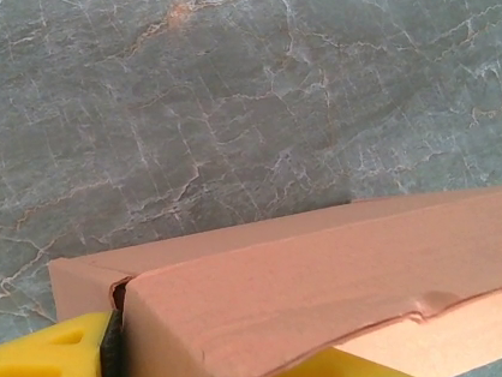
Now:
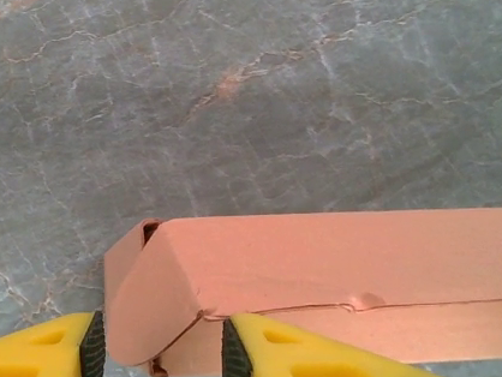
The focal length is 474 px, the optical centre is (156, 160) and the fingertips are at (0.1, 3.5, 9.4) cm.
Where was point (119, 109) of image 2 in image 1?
[54, 33]
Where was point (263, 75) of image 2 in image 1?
[218, 5]
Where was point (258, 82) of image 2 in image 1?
[213, 13]
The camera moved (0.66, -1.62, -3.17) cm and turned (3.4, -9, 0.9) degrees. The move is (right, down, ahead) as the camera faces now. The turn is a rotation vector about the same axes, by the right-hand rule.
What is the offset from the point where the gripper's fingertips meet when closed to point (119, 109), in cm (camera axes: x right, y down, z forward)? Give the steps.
In image 1: (54, 33)
Lens distortion: small
Without the rotation = (54, 33) rotated by (-3.4, 9, -0.9) degrees = (129, 66)
Shift in y = 66 − 109 = -43 px
Pixels from centre = 66 − 160 = -94 px
Depth = (focal length × move down − pixels from centre × move ahead) ÷ shift = (474 × (-1.62) − (-94) × (-3.17)) ÷ (-43) = (-767.88 − 297.98) ÷ (-43) = -1065.86 ÷ (-43) = 24.8 cm
Right of the camera = (x − centre x) × depth ÷ focal length = (119 − 156) × 24.8 ÷ 474 = -1.9 cm
Down from the camera = (y − centre y) × depth ÷ focal length = (109 − 160) × 24.8 ÷ 474 = -2.7 cm
Offset = (right, down, depth) − fingertips = (-1.9, -2.7, 24.8) − (0.1, 3.5, 9.4) = (-2.0, -6.2, 15.4) cm
Is that point where the fingertips would close? no
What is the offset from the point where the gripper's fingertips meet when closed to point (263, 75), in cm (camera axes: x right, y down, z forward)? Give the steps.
In image 1: (218, 5)
Lens distortion: small
Without the rotation = (218, 5) rotated by (-3.4, 9, -0.9) degrees = (292, 30)
Shift in y = 30 − 75 = -45 px
Pixels from centre = 30 − 160 = -130 px
Depth = (focal length × move down − pixels from centre × move ahead) ÷ shift = (474 × (-1.62) − (-130) × (-3.17)) ÷ (-45) = (-767.88 − 412.1) ÷ (-45) = -1179.98 ÷ (-45) = 26.2 cm
Right of the camera = (x − centre x) × depth ÷ focal length = (263 − 156) × 26.2 ÷ 474 = 5.9 cm
Down from the camera = (y − centre y) × depth ÷ focal length = (75 − 160) × 26.2 ÷ 474 = -4.7 cm
Offset = (right, down, depth) − fingertips = (5.9, -4.7, 26.2) − (0.1, 3.5, 9.4) = (5.8, -8.2, 16.8) cm
Is that point where the fingertips would close? no
